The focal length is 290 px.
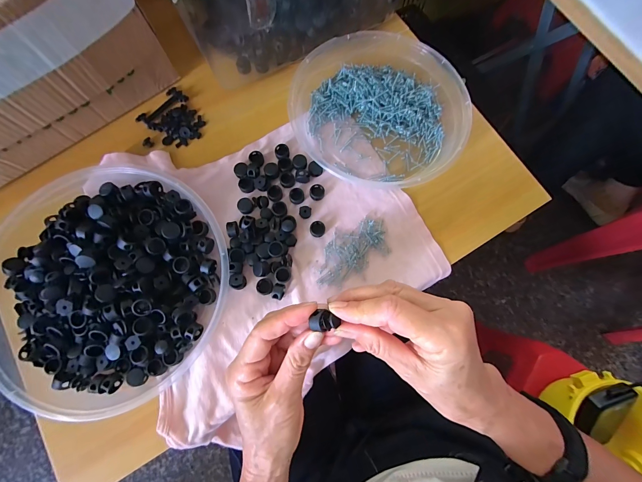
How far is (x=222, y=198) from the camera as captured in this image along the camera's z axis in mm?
335

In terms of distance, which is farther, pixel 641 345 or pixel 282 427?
pixel 641 345

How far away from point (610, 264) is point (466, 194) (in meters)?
0.860

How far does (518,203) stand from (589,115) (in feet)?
1.729

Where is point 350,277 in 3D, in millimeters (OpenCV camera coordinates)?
(32, 40, 317)

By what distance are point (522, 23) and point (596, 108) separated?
0.663 meters

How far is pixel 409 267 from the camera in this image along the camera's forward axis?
1.053 ft

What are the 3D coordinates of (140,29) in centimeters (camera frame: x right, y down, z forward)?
(-18.7, -21.8, 29.8)

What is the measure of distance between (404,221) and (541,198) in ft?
0.565

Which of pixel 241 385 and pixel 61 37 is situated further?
pixel 61 37

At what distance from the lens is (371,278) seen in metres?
0.317

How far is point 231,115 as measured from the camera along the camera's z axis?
1.200 feet

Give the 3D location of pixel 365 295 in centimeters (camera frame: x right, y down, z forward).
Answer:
(3.3, 4.0, 21.2)

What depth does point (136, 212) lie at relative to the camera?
0.297 m

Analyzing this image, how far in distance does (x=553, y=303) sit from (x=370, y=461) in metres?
0.820

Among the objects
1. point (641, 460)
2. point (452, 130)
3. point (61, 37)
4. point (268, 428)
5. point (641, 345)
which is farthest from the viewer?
point (641, 345)

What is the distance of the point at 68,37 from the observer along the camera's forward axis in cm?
25.5

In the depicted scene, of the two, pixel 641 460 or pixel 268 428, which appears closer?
pixel 268 428

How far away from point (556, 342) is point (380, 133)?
864 mm

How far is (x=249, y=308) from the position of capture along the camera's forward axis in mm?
307

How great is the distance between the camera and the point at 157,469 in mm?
710

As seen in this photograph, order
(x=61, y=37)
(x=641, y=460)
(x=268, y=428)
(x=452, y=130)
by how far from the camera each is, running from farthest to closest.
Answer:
(x=641, y=460)
(x=452, y=130)
(x=61, y=37)
(x=268, y=428)

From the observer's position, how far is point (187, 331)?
0.927ft
